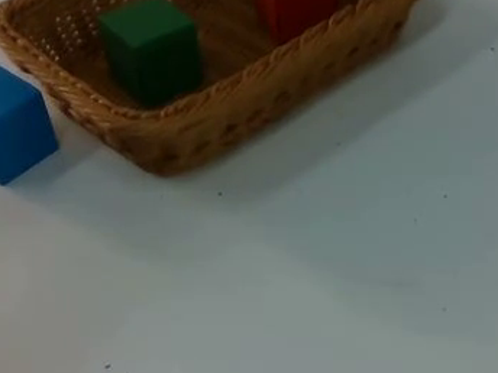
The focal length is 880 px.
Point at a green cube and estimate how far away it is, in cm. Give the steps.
Pixel: (151, 36)
Opposite edges: (108, 63), (197, 39)
Size in the image = √((197 − 108)² + (63 − 39)²) = 92 px
Physical size ≈ 6.6 cm
Depth = focal length × physical size / size in the image = 880 × 6.6 / 92 = 63.1 cm
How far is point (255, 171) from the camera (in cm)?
58.7
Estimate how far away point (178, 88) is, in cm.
62.0
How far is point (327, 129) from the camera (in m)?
0.612
